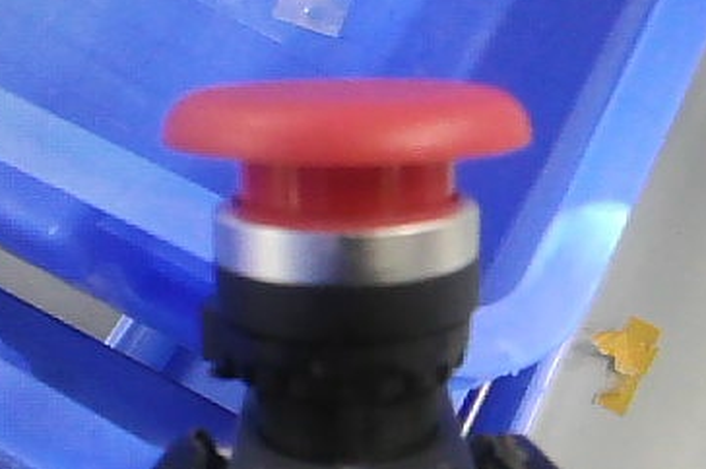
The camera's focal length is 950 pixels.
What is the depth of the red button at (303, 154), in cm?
9.5
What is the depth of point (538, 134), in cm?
42.6
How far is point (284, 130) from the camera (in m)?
0.09
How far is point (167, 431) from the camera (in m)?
0.34
